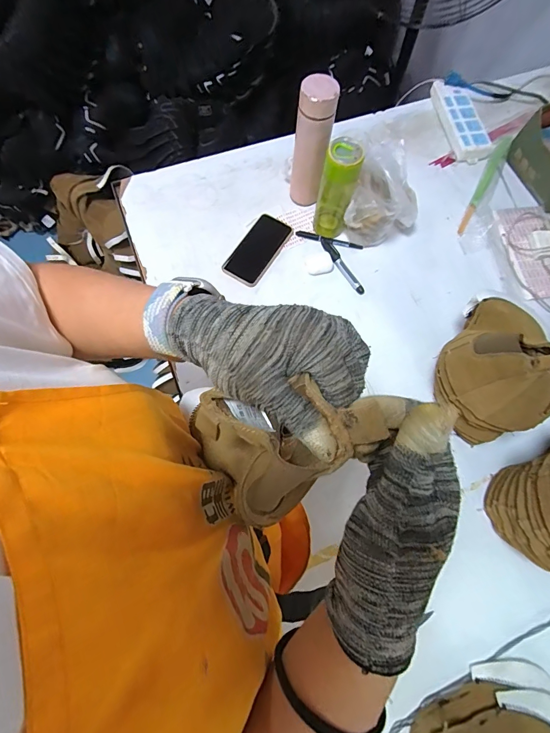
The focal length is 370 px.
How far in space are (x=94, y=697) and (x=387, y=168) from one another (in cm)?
83.7

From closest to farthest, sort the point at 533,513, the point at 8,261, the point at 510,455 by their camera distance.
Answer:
the point at 8,261 < the point at 533,513 < the point at 510,455

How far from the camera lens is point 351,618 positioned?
20.0 cm

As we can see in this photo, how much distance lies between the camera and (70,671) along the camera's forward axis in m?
0.153

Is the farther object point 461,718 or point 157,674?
point 461,718

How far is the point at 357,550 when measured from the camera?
0.640 feet

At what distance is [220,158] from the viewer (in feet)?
2.833

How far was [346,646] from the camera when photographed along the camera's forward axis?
7.87 inches

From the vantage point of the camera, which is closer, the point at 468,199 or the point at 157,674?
the point at 157,674

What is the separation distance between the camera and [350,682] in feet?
0.716

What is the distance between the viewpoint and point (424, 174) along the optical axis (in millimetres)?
862

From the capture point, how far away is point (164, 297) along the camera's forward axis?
260 mm

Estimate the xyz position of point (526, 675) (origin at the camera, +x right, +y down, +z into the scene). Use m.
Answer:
(0.363, 0.445, 0.528)

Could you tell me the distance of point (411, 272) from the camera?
0.778m

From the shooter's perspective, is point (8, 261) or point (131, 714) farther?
point (8, 261)

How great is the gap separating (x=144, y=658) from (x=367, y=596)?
0.115 meters

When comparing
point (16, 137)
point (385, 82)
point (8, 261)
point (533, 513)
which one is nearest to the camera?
point (8, 261)

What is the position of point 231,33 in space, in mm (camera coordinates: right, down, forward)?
(-163, -1258, 1386)

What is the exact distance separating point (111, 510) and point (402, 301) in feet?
2.241

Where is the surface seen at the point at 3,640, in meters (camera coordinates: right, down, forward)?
(-0.101, 0.102, 0.136)

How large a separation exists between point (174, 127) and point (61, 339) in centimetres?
132.8

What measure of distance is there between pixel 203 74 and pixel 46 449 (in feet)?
5.607

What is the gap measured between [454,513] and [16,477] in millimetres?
223
